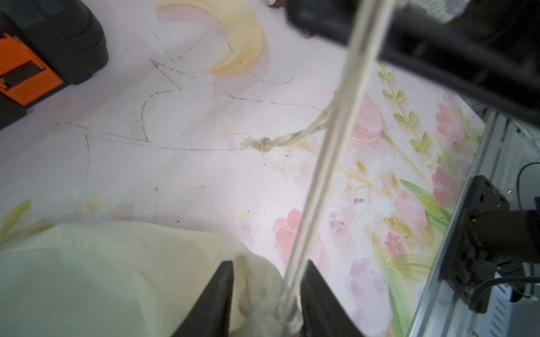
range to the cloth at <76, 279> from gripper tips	18 cm
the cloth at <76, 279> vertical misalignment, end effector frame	down 6 cm
